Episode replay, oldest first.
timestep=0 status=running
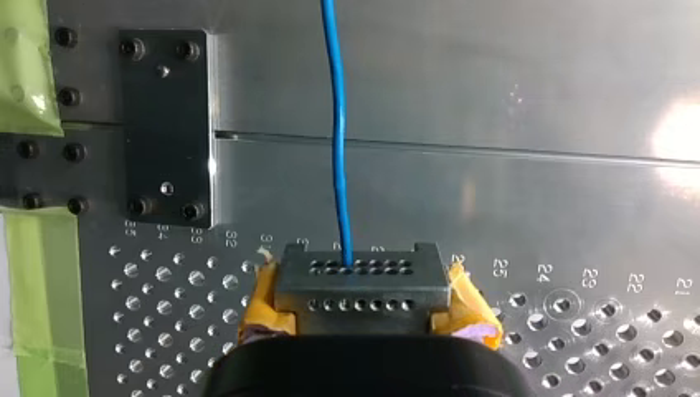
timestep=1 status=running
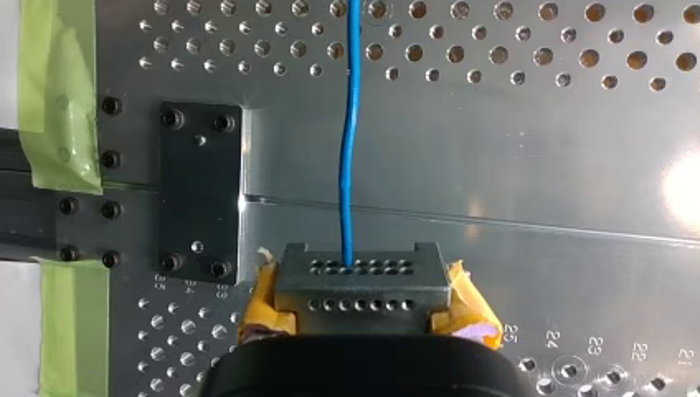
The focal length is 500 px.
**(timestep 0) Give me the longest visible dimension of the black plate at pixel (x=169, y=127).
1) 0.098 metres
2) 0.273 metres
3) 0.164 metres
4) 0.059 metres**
1

